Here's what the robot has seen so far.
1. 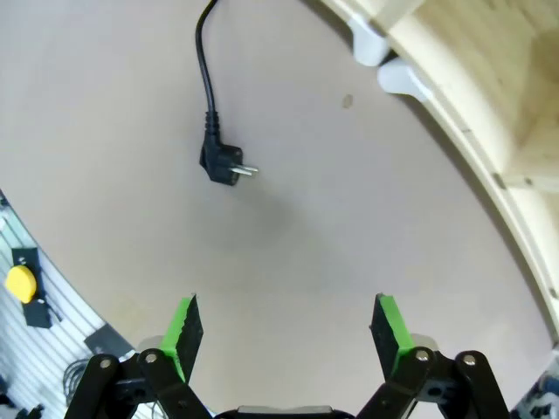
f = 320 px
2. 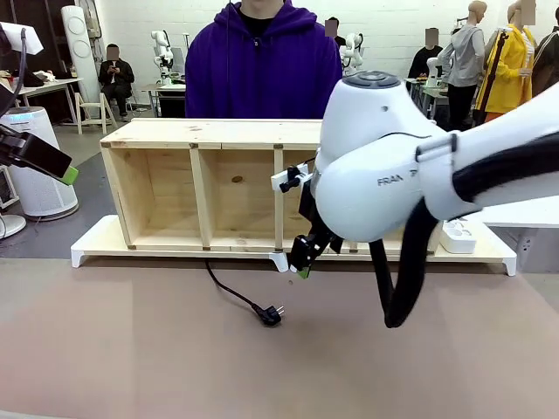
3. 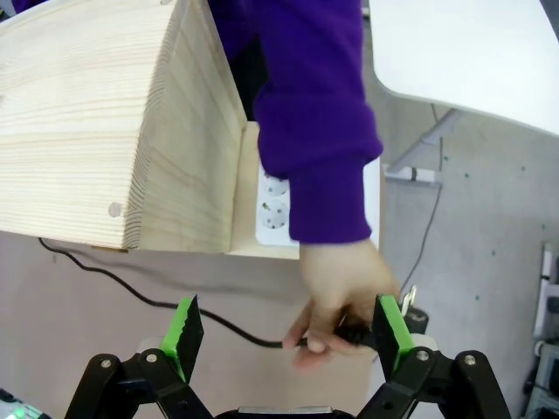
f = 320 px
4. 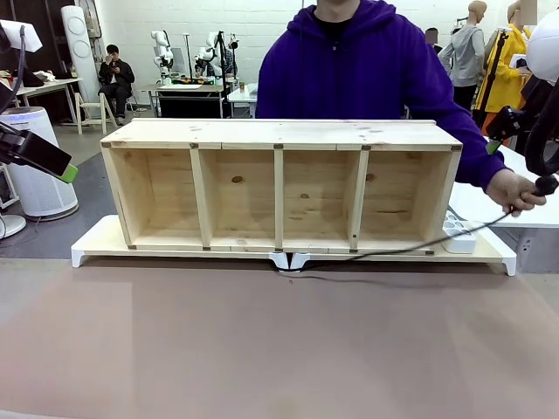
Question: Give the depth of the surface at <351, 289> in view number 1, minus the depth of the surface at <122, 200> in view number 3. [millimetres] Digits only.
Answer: 176

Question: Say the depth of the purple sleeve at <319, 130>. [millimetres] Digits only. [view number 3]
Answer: 244

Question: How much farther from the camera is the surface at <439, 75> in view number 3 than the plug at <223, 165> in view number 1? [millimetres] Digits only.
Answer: 255

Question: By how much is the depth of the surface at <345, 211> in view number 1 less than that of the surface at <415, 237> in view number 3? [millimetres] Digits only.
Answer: 1059

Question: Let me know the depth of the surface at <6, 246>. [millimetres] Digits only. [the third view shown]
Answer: 504

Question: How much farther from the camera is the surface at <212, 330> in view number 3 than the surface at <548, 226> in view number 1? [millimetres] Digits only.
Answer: 200

